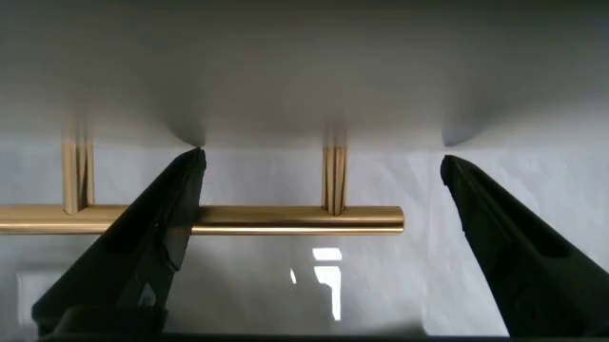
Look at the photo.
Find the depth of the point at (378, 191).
0.556 meters
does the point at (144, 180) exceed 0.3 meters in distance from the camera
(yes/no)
Yes
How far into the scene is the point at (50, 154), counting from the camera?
0.505 meters
